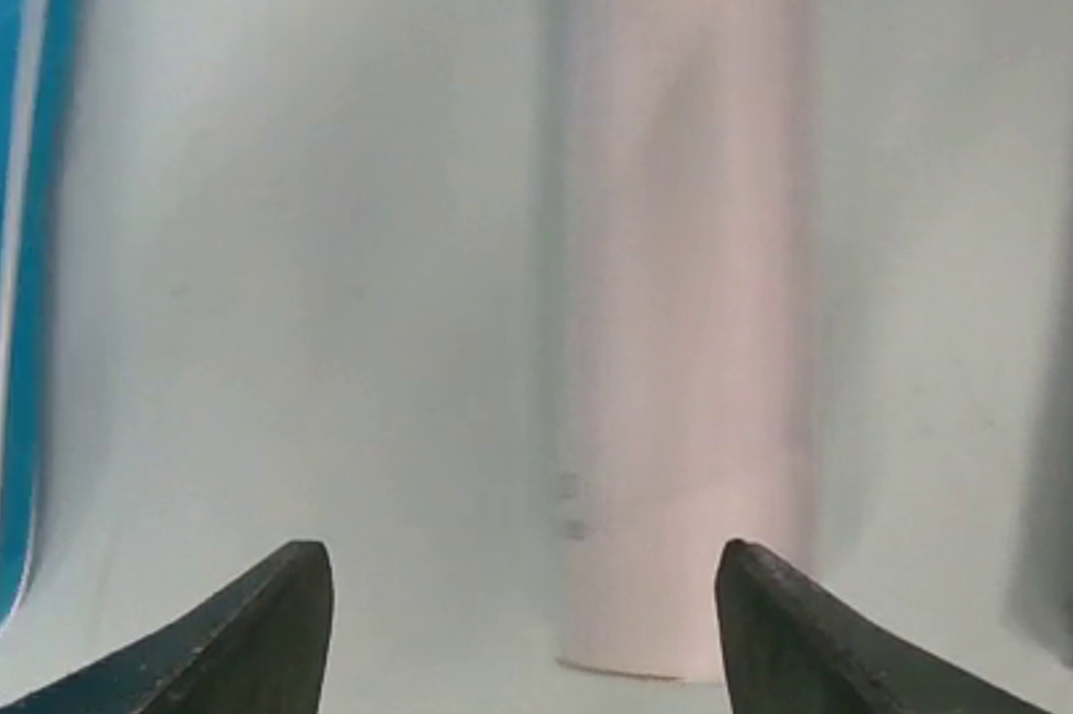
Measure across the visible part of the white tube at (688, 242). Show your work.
Physical span ≈ 6.1 cm
Edges: (564, 242), (806, 242)
Span in pixels = 806 - 564 = 242 px
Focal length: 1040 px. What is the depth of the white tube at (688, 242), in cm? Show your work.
Distance from the camera = focal length * physical span / span in pixels = 1040 * 6.1 / 242 = 26.2 cm
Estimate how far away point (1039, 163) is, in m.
0.299
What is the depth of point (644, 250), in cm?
25.1
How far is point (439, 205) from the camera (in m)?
0.309
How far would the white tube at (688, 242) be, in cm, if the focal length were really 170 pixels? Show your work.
Distance from the camera = focal length * physical span / span in pixels = 170 * 6.1 / 242 = 4.3 cm
